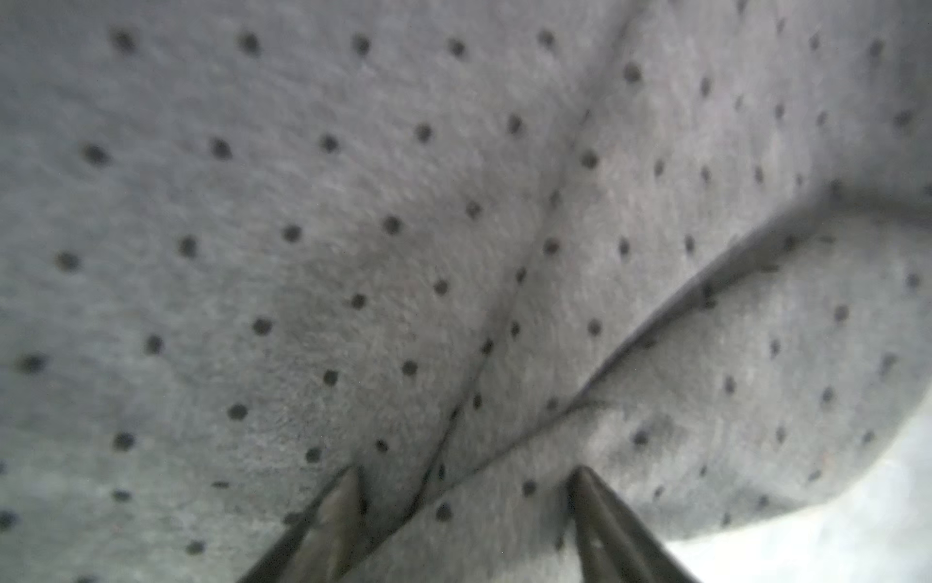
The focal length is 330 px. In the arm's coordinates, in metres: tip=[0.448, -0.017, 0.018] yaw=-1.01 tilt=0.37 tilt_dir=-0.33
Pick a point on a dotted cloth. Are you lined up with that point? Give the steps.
Dotted cloth: pixel (467, 248)
Spot straight below the gripper: (463, 477)
Error right in the image: about 0.004 m
Error up in the image: about 0.063 m
Image right, in the arm's axes = (cos(yaw), sin(yaw)) = (cos(-1.01), sin(-1.01)) = (0.532, -0.847)
Image up, in the arm's axes = (-sin(yaw), cos(yaw)) = (0.847, 0.532)
Move = error right * image right + error up * image up = 0.004 * (0.532, -0.847) + 0.063 * (0.847, 0.532) = (0.055, 0.030) m
Target = tip + move = (0.448, -0.017) + (0.055, 0.030) = (0.503, 0.013) m
Distance to move = sqrt(0.055^2 + 0.030^2) = 0.063 m
Lined up (within 0.02 m)? 0.063 >= 0.02, so no
